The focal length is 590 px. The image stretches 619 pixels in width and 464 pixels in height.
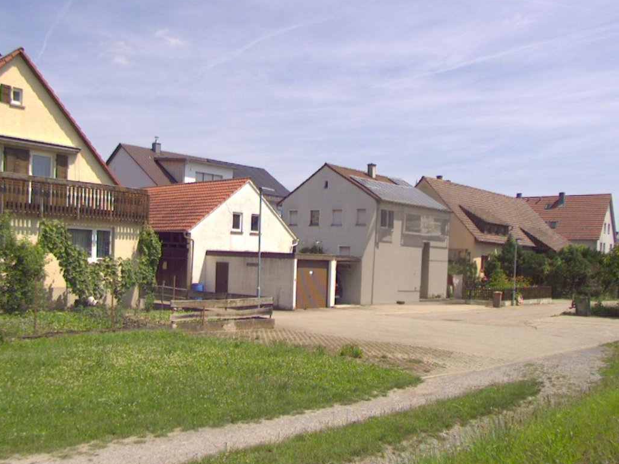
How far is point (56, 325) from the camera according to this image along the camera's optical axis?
597 inches

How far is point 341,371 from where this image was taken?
10.1 m

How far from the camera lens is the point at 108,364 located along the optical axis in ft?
29.8

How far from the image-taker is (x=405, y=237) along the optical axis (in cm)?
4633

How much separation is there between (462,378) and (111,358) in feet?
20.3

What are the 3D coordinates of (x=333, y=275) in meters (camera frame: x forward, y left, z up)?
(29.19, -1.10, -2.03)

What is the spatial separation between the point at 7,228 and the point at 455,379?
46.4ft

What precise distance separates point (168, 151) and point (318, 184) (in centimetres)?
1333

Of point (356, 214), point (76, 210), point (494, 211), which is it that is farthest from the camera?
point (494, 211)

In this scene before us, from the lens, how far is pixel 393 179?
5155 centimetres

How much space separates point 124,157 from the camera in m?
45.9

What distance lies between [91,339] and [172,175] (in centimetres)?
3390

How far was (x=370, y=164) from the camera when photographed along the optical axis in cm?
4907

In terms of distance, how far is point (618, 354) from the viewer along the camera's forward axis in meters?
14.7

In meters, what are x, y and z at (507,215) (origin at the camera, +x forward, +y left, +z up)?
(66.42, -20.38, 1.55)

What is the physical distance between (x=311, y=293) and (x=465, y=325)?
25.9 ft

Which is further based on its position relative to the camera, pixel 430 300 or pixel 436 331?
pixel 430 300

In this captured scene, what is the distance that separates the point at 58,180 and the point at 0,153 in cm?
297

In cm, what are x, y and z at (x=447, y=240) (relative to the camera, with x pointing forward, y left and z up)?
(5746, -1251, -82)

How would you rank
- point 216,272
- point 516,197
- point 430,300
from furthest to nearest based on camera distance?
point 516,197
point 430,300
point 216,272

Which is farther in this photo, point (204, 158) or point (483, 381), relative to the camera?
point (204, 158)

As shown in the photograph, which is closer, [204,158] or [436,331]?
[436,331]

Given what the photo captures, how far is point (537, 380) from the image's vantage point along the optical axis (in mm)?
10825
